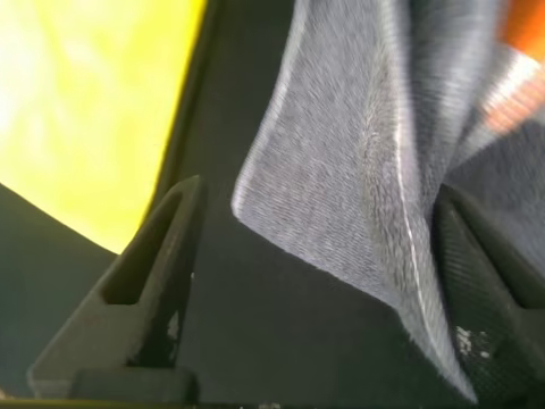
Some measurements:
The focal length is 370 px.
(1) Point (316,299) or point (500,315): which one is nearer the camera?
Solution: point (500,315)
(2) Point (236,357) or point (349,360): which one is nearer the camera?
Solution: point (349,360)
(3) Point (76,240) or point (240,252): which one is nearer the camera?
Solution: point (240,252)
(4) What's the depth of point (336,26) in this frame?
Solution: 20 cm
